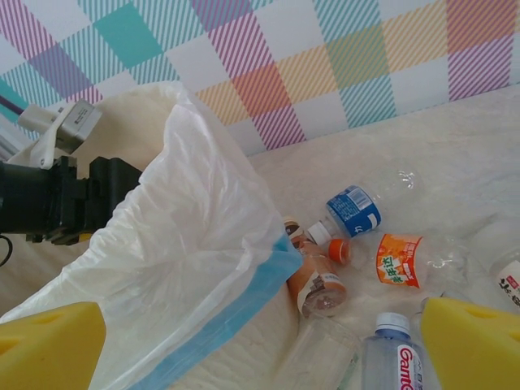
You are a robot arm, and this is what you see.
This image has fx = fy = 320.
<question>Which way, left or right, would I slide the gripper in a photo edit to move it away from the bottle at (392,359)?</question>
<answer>Left.</answer>
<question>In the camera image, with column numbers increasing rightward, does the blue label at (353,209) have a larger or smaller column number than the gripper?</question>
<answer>Larger.</answer>
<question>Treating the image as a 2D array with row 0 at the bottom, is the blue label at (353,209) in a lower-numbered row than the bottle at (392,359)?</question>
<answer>No.</answer>
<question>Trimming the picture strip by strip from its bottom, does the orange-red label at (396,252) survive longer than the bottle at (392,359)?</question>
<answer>Yes.</answer>
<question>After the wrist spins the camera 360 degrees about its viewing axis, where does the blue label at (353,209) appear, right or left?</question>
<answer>Right.</answer>
